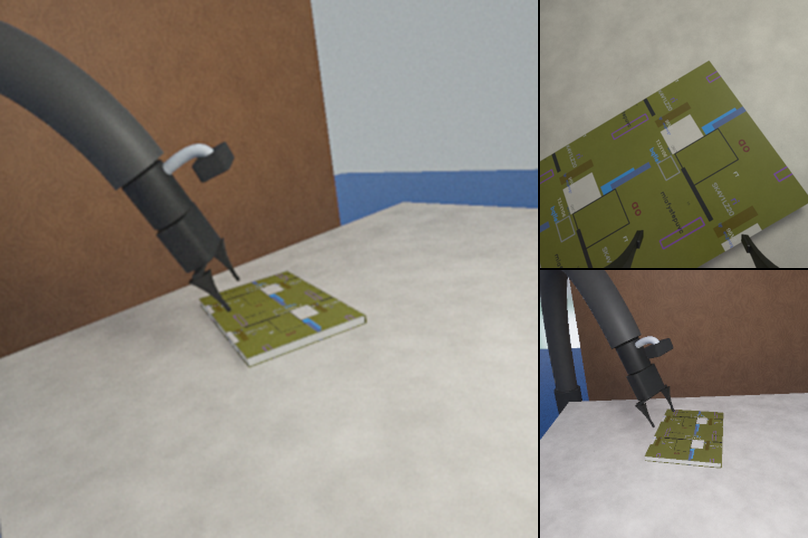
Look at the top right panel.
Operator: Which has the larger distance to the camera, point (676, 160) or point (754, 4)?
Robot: point (754, 4)
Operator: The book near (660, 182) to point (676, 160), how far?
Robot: around 26 mm
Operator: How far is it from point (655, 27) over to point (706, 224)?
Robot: around 239 mm
